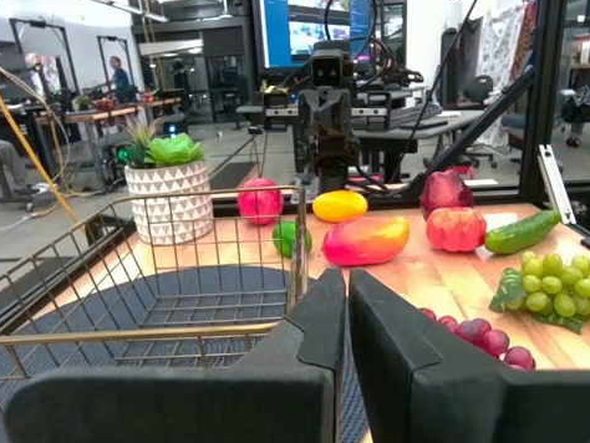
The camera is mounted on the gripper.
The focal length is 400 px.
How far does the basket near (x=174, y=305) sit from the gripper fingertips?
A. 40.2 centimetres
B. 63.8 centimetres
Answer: A.
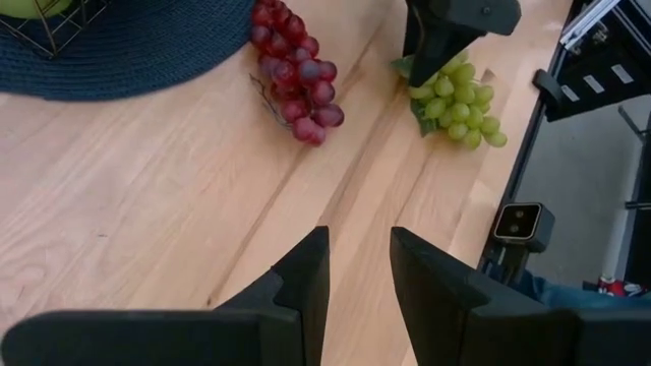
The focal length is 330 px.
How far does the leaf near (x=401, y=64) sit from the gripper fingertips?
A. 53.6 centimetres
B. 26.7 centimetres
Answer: B.
